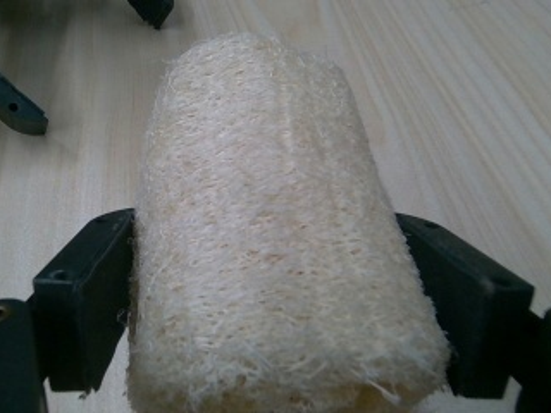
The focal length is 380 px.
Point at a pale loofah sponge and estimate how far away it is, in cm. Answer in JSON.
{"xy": [286, 324], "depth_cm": 5.9}
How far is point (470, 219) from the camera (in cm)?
12.5
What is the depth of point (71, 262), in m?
0.070
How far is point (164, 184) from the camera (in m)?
0.081
